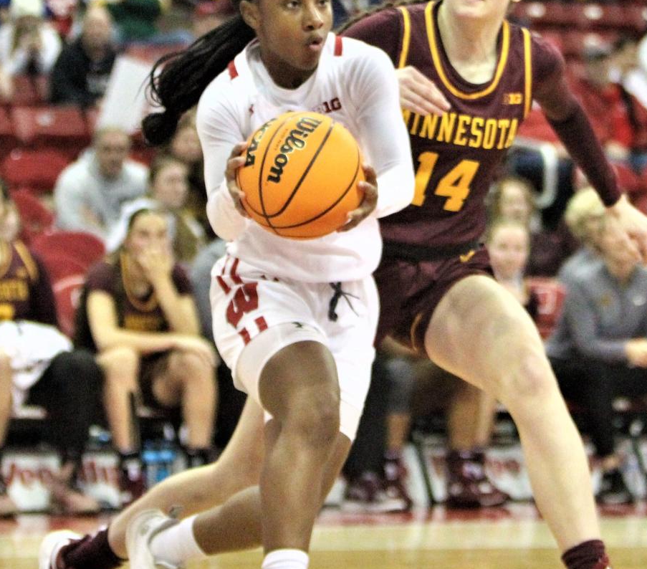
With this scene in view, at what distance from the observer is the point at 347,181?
5.84m

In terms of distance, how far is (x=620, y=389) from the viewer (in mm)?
14629

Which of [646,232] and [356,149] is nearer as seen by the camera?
[356,149]

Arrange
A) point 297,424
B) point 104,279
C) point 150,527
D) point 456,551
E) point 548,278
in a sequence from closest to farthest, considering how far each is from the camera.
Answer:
point 297,424 → point 150,527 → point 456,551 → point 104,279 → point 548,278

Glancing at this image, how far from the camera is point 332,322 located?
6.37 m

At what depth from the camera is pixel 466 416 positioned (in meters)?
14.1

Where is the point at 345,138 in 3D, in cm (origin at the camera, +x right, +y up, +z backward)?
(5, 31, -593)

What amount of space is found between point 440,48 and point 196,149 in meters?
8.20

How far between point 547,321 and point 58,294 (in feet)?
8.86

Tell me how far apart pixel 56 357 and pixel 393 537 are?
2.29 m

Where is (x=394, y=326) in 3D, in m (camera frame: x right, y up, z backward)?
(0.19, -0.11, -7.39)

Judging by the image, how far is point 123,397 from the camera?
13265 millimetres

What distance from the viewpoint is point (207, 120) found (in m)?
6.24

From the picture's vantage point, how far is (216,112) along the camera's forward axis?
624cm

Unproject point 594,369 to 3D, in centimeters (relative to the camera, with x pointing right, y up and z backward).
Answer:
(138, -43, -1445)

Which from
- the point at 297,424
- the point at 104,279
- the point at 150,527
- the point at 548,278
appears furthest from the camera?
the point at 548,278

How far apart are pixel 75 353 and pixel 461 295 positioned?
6298 millimetres

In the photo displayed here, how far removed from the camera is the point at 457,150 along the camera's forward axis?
24.0 ft

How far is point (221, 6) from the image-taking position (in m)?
23.1

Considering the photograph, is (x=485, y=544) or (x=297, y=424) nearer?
(x=297, y=424)

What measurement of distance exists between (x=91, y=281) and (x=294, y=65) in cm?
733

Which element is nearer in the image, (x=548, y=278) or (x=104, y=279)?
(x=104, y=279)

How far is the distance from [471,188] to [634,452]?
303 inches
